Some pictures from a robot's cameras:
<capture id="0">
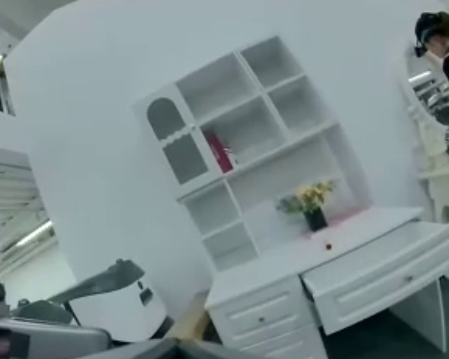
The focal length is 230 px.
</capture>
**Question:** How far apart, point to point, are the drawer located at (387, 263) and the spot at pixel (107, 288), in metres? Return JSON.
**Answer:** {"estimate_m": 1.16}

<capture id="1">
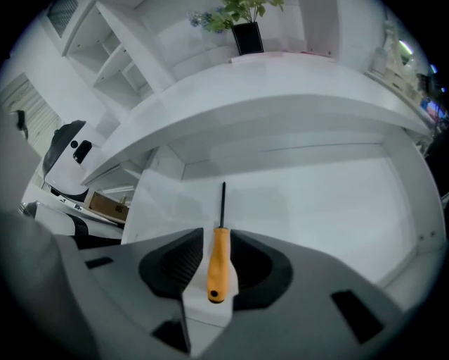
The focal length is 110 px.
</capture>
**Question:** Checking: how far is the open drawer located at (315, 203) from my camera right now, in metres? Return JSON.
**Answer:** {"estimate_m": 0.13}

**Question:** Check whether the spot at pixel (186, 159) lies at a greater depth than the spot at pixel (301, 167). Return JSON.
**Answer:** {"estimate": true}

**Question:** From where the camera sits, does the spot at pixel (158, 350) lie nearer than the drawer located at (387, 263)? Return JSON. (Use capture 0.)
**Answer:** {"estimate": true}

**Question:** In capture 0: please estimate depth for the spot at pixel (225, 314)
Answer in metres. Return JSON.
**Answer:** {"estimate_m": 0.86}

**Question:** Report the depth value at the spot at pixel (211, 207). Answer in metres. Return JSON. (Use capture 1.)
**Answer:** {"estimate_m": 0.18}

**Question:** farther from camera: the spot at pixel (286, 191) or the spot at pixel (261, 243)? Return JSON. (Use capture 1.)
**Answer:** {"estimate": "spot at pixel (286, 191)"}

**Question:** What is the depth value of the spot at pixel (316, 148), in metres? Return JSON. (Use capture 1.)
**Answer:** {"estimate_m": 0.16}

